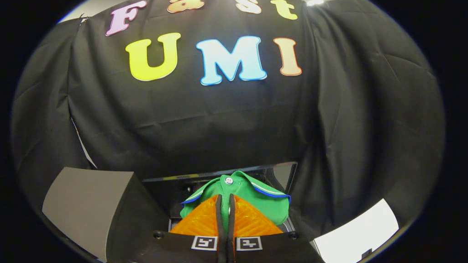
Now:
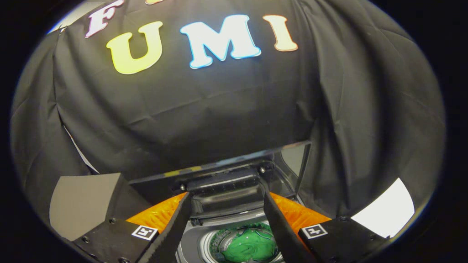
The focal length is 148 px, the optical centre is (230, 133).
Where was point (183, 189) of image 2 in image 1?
[189, 191]
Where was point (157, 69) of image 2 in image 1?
[170, 80]
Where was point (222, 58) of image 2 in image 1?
[231, 78]
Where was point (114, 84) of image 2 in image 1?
[128, 87]
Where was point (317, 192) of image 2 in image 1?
[304, 209]
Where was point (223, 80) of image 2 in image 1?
[229, 98]
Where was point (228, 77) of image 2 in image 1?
[233, 97]
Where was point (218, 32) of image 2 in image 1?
[231, 52]
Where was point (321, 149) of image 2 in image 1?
[312, 169]
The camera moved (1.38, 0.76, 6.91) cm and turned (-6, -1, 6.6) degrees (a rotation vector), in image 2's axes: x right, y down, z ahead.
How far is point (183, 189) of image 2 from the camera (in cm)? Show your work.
In image 1: (189, 191)
Lens distortion: too large to triangulate
Depth by eye ≈ 24.3 cm
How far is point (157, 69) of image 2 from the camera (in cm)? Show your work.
In image 1: (170, 80)
Lens distortion: too large to triangulate
Depth by eye ≈ 59.1 cm
